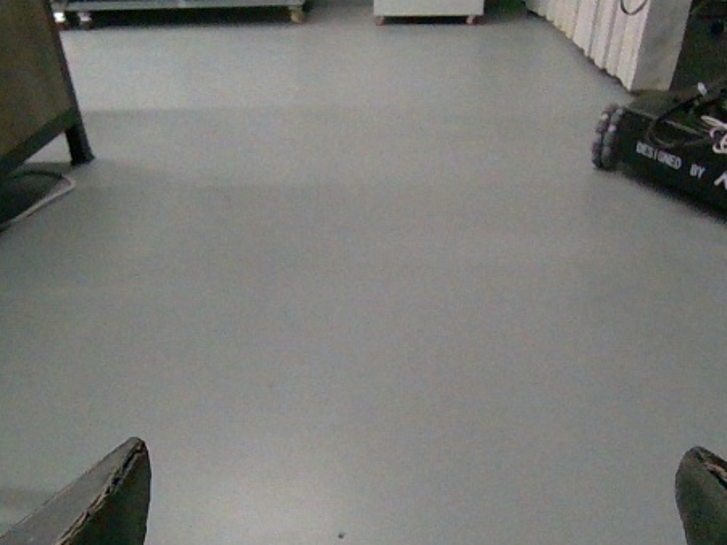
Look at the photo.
[request] what depth is the point at column 695, row 521 at
In millimetres, please. Digits only.
[reply] 93
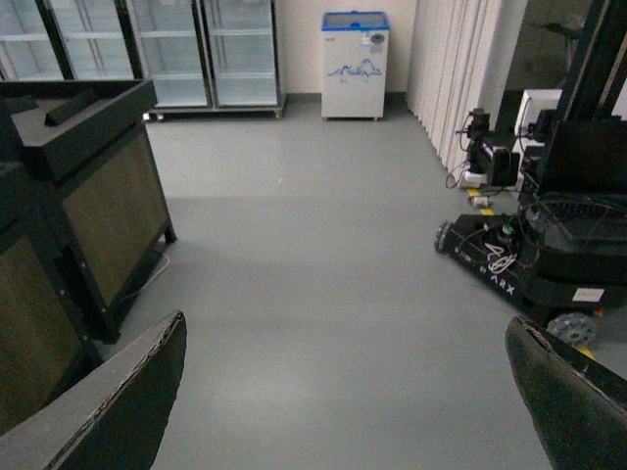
[request] what depth is the point at column 117, row 426 at
In millimetres, please. Digits only.
[reply] 71
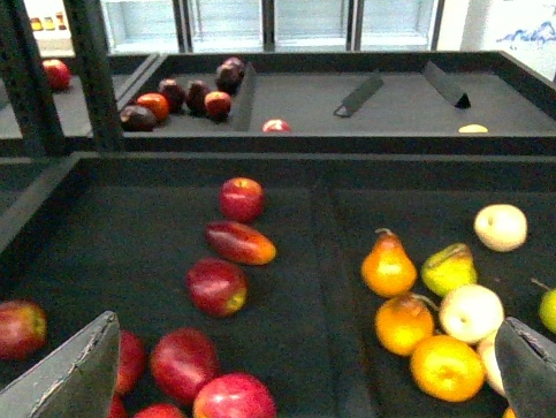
[request] what depth is the point at column 50, row 416 at
In millimetres, please. Digits only.
[reply] 70
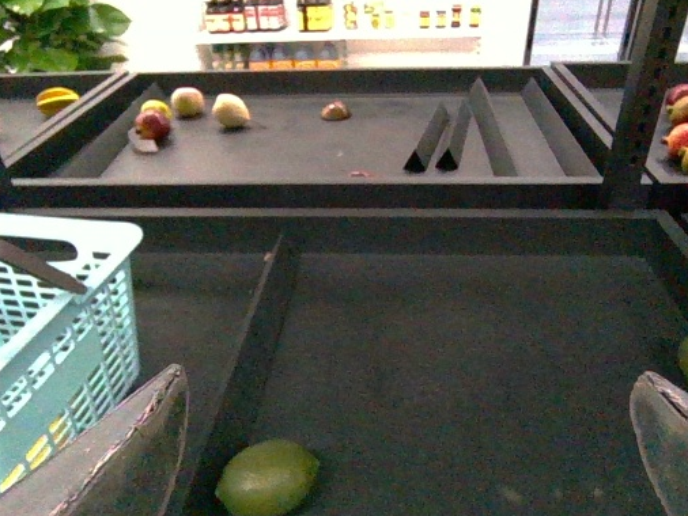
[request] what depth is the point at column 148, row 170 at
In millimetres, please. Digits only.
[reply] 1186
